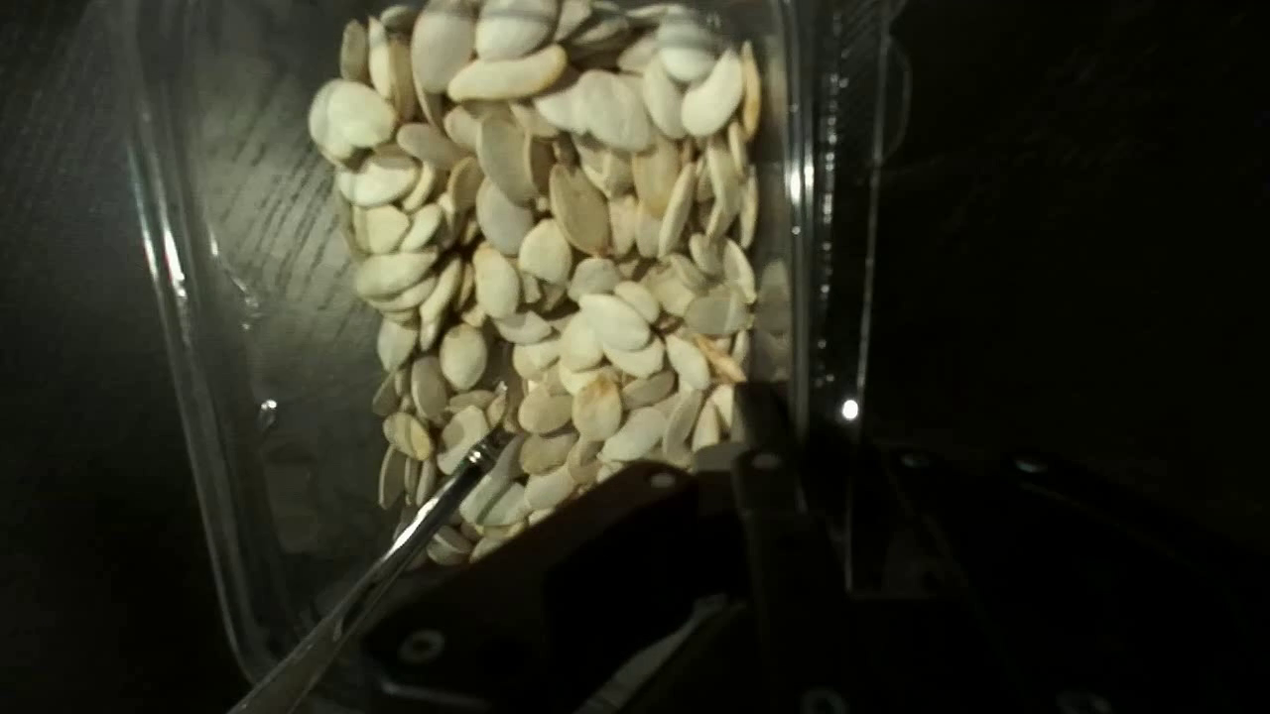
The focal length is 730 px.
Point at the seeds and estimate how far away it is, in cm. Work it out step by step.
Position in the image: (614, 321)
Edge pixels: (593, 295), (637, 349)
Size in pixels = sqrt((637 - 593)**2 + (349 - 295)**2) = 70 px
True size ~ 1.9 cm
Depth = focal length * true size / size in pixels = 730 * 1.9 / 70 = 19.8 cm
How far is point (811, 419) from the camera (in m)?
0.147
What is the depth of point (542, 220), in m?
0.197
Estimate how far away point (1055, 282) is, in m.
0.192
